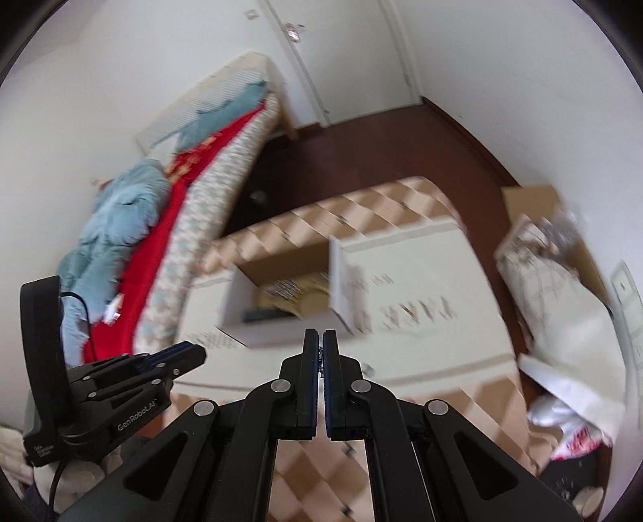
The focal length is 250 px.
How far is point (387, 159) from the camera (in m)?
1.31
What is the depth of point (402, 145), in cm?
135.1
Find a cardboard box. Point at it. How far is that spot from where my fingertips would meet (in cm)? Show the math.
Where the fingertips would meet: pixel (321, 341), depth ≈ 12.9 cm
Cardboard box: pixel (322, 256), depth ≈ 37.8 cm
Forward = object depth - fingertip depth = 37.8 - 12.9 = 24.9 cm
Right of the fingertips ≈ 0.3 cm
Down from the fingertips ≈ -6.2 cm
Straight-line distance = √(forward² + right² + down²) = √(24.9² + 0.3² + (-6.2)²) = 25.7 cm
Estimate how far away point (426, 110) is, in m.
1.56
